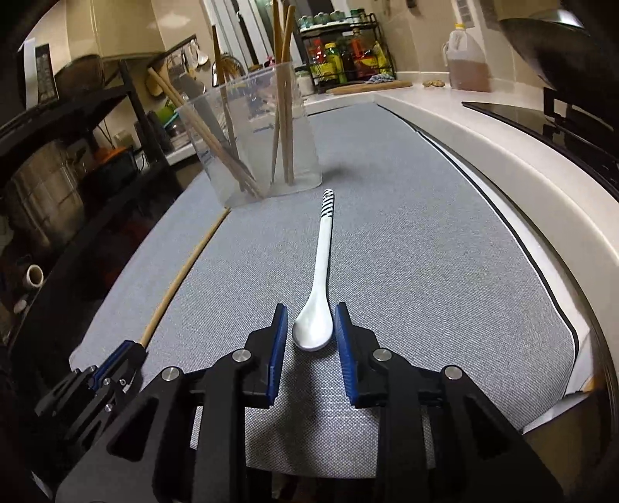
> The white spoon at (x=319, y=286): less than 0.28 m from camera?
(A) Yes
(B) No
(A)
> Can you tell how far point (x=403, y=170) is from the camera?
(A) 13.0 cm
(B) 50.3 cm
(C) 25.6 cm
(C)
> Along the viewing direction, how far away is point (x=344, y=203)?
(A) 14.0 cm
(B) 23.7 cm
(B)
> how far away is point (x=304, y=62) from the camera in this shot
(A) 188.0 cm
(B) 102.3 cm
(B)
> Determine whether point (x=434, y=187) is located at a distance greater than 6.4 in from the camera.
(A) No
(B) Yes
(B)
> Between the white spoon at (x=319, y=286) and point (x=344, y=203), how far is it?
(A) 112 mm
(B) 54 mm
(A)
